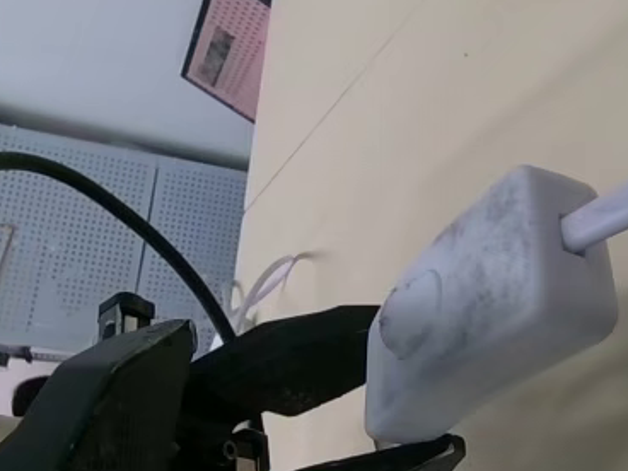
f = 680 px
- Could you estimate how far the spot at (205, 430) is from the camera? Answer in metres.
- around 0.159 metres
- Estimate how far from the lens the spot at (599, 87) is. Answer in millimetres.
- around 198 millimetres
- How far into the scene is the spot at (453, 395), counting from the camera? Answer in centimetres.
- around 10.7 centimetres
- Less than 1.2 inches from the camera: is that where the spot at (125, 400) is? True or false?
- false
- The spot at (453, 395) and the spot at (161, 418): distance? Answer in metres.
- around 0.047 metres
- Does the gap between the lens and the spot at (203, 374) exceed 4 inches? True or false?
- true
